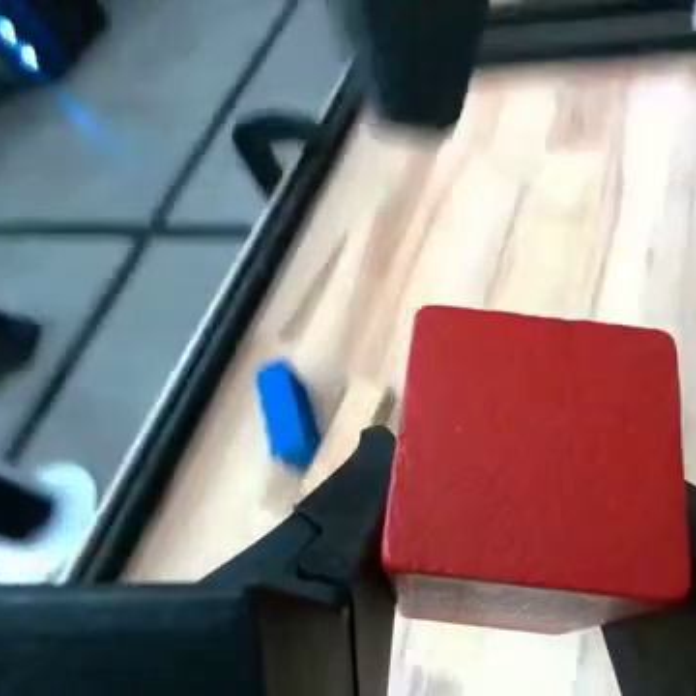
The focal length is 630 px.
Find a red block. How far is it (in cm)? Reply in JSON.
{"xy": [538, 464], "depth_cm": 6.9}
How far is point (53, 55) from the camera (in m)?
2.87
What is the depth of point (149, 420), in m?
0.42
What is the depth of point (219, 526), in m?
0.38
